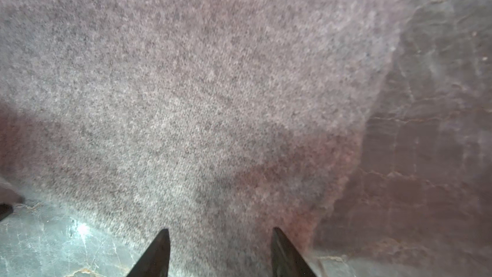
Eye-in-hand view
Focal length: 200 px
Input: How much space is there between your fingertips and the scarf at (x=198, y=94), in cm? Round it. Leave out the unit.
Output: 7
